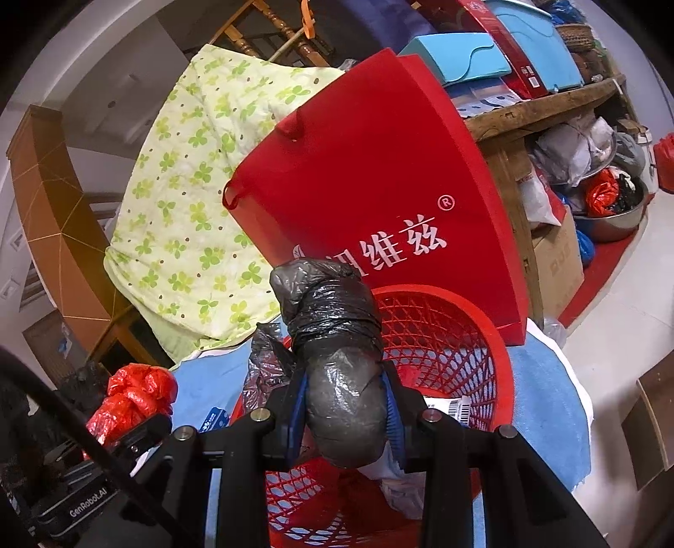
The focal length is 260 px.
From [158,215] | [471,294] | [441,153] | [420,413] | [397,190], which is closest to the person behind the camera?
[420,413]

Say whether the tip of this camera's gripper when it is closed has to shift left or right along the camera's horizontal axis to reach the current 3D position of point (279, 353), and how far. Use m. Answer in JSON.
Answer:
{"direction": "left", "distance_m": 0.033}

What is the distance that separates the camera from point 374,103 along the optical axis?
0.494 feet

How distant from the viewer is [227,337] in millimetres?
949

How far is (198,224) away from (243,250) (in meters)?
0.256

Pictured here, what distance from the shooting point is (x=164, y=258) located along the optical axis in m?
1.007

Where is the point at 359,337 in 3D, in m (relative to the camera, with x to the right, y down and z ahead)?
(0.008, 0.018, 0.115)

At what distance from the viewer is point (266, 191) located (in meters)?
0.235

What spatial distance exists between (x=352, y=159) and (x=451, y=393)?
250 millimetres

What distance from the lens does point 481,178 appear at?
17.7cm

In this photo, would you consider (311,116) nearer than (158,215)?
Yes

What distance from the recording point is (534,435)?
0.570 feet

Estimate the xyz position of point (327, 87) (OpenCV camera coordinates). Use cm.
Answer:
(-1.1, -15.9, 14.9)

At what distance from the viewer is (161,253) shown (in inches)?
39.52

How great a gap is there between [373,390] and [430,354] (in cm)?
17.6

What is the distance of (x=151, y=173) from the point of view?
2.970 ft

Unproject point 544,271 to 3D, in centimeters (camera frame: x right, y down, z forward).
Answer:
(55.6, -7.0, 54.7)

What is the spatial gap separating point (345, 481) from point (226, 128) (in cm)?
103.3

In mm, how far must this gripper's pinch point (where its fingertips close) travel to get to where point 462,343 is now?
119

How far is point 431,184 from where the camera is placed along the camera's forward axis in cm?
18.1

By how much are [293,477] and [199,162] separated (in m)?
1.220

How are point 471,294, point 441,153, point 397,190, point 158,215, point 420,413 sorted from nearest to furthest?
point 420,413
point 441,153
point 397,190
point 471,294
point 158,215

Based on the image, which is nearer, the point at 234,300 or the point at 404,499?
the point at 404,499

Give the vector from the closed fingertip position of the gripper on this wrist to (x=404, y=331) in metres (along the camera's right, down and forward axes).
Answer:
(0.064, -0.001, 0.130)

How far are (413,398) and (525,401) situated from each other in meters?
0.212

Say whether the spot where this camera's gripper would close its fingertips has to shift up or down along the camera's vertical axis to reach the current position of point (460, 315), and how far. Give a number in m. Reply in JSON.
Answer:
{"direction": "up", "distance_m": 0.023}

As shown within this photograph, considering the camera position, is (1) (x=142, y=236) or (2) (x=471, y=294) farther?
(1) (x=142, y=236)
